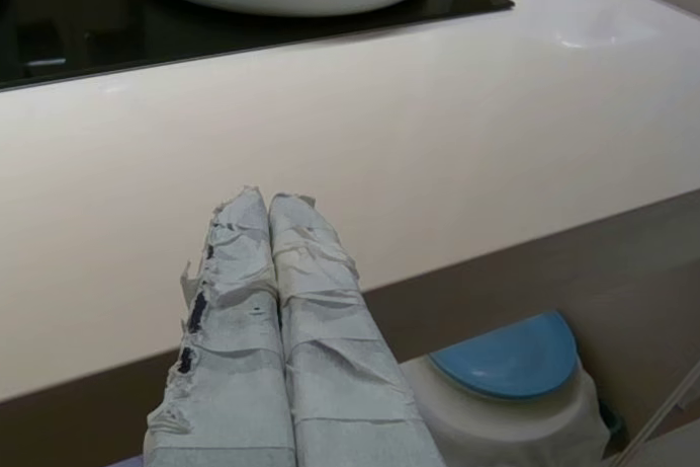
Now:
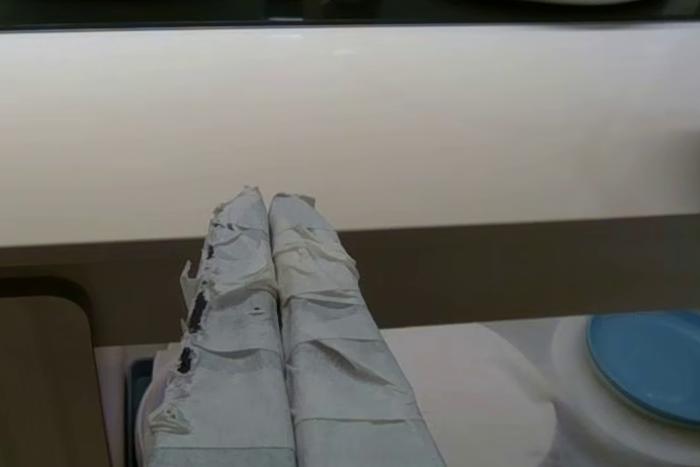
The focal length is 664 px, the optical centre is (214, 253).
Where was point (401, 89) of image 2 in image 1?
[170, 149]
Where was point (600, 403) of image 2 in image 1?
[442, 396]
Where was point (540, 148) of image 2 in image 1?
[329, 199]
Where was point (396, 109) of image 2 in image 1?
[166, 177]
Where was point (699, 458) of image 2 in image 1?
[536, 430]
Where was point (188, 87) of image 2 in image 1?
out of view
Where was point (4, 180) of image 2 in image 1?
out of view
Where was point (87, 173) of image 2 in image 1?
out of view
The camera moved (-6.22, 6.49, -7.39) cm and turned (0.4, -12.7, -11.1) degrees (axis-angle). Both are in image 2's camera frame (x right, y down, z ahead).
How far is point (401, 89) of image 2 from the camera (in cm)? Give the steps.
In image 1: (170, 149)
Lens distortion: small
Without the rotation = (170, 149) rotated by (-0.4, 12.7, 11.1) degrees = (338, 160)
Parallax in y = 160 - 89 = 71 px
Pixels from centre = 160 - 253 = -93 px
Depth = (focal length * move down - pixels from centre * move ahead) / parallax = (664 * 6.49 - (-93) * (-7.39)) / 71 = (4309.36 - 687.27) / 71 = 3622.09 / 71 = 51.0 cm
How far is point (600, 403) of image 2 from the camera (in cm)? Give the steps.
In image 1: (442, 396)
Lens distortion: small
Without the rotation = (442, 396) rotated by (-0.4, 12.7, 11.1) degrees = (585, 477)
Parallax in y = 477 - 403 = 74 px
Pixels from centre = 477 - 253 = 224 px
Depth = (focal length * move down - pixels from centre * move ahead) / parallax = (664 * 6.49 - 224 * (-7.39)) / 74 = (4309.36 - (-1655.36)) / 74 = 5964.72 / 74 = 80.6 cm
